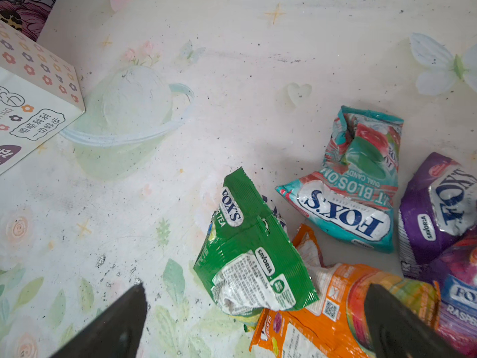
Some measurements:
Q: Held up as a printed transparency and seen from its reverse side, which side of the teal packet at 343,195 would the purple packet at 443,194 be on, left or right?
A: left
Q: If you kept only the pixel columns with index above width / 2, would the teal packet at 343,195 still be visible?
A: yes
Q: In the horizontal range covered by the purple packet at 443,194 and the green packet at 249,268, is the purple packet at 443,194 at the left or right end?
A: right
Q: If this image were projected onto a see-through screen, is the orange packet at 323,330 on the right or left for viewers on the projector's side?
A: right
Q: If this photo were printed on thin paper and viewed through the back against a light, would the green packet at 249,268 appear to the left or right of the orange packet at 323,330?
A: right
